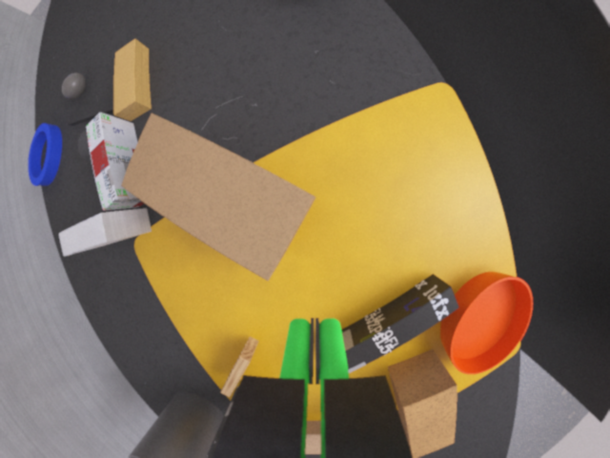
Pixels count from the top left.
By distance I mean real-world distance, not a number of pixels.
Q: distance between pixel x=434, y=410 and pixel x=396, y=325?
Roughly 10.6 cm

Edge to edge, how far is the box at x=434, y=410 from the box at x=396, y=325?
Roughly 4.8 cm

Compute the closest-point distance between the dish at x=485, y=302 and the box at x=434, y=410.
Roughly 0.9 cm

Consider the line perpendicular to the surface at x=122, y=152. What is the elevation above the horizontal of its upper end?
Roughly 0°

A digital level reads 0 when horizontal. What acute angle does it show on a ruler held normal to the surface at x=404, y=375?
Roughly 0°

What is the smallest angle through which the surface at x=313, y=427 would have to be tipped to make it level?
Roughly 90°

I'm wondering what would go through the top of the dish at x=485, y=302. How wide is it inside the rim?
Roughly 11.2 cm

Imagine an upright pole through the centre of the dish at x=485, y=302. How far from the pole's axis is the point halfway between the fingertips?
Roughly 20.1 cm

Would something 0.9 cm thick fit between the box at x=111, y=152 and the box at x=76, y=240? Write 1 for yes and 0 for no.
0

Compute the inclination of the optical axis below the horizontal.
Roughly 82°

